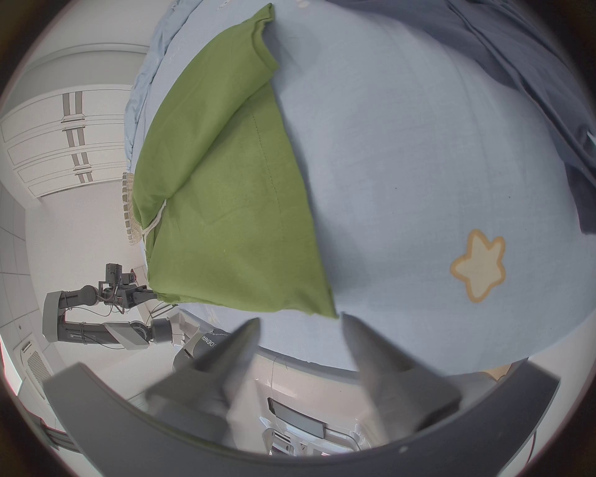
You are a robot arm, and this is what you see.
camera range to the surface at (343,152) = 83 millimeters
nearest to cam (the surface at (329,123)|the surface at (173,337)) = the surface at (329,123)
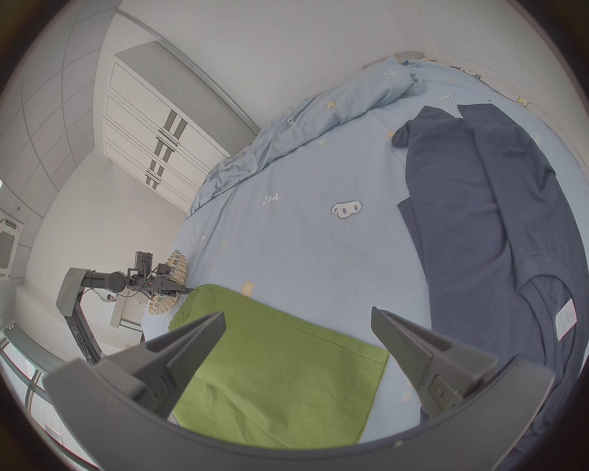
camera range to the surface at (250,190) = 548 millimeters
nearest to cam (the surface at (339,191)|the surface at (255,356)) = the surface at (255,356)
